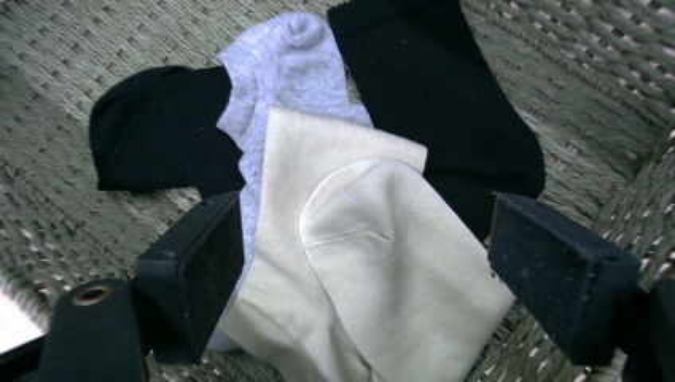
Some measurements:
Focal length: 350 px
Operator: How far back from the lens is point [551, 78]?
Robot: 193 mm.
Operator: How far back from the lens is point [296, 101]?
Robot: 193 mm.
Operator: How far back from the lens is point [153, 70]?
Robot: 205 mm.
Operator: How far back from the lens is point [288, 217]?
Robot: 162 mm.
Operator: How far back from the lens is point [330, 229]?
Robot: 168 mm.
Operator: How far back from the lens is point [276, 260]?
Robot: 164 mm.
